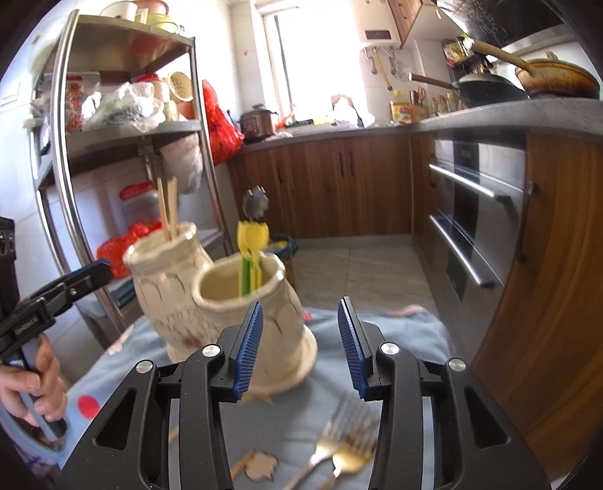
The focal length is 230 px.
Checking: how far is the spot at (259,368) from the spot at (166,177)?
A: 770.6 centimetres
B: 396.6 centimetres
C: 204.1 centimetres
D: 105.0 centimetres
D
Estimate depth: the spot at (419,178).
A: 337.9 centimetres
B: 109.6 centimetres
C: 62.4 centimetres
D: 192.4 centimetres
B
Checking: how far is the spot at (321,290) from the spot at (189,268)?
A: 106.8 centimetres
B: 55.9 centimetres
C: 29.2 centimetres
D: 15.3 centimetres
A
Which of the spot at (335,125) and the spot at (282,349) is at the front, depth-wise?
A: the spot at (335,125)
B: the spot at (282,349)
B
